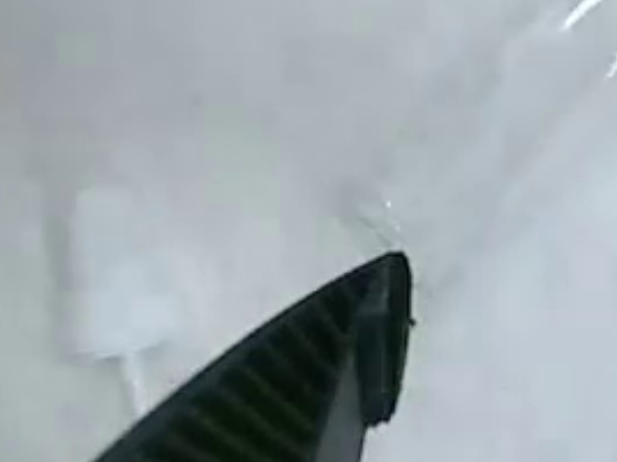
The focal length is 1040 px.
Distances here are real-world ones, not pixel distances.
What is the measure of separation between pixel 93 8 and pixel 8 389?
0.099 m

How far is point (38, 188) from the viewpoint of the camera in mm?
279

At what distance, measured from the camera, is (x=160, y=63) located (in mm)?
267

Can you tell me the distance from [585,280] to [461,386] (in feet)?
0.128

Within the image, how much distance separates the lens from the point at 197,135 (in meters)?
0.267

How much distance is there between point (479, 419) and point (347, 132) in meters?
0.075

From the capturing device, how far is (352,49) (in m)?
0.254

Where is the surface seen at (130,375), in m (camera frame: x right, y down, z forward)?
(-0.044, 0.036, 0.277)

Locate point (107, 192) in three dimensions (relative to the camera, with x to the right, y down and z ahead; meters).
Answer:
(-0.050, -0.010, 0.275)

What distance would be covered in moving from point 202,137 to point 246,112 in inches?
0.53

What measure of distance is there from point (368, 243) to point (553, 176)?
0.048 meters

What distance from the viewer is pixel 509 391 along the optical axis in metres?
0.243

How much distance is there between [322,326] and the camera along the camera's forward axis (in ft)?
0.407

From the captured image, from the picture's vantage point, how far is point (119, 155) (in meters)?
0.273

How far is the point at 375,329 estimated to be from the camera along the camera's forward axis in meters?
0.126

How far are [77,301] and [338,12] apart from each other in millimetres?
99

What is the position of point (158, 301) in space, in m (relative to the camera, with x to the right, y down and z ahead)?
(-0.037, 0.017, 0.271)

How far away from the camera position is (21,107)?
0.278m
